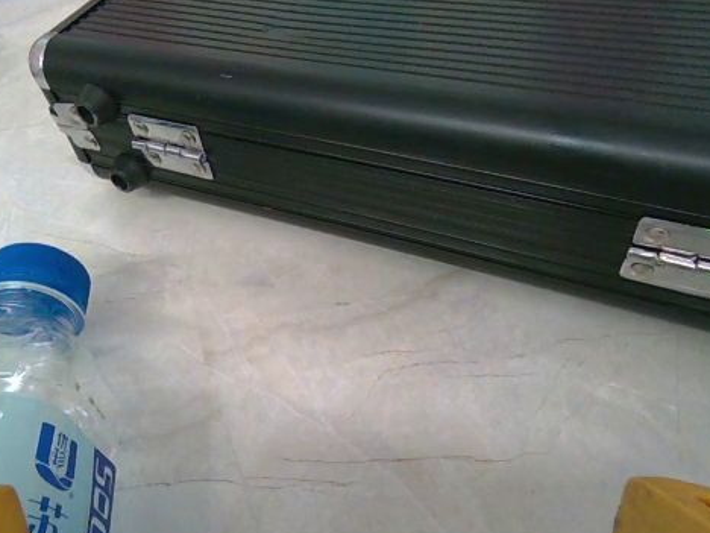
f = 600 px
How far is the point at (420, 111) from where the picture was taken? Reply in plain English. Answer: Around 6.6 inches.
What's the distance to the point at (613, 313) from the camera position? Reply in plain English. Answer: That's 7.6 inches.
How far does the point at (571, 184) lie from the point of view of this shot? Reply in plain English. Answer: Close to 6.3 inches.
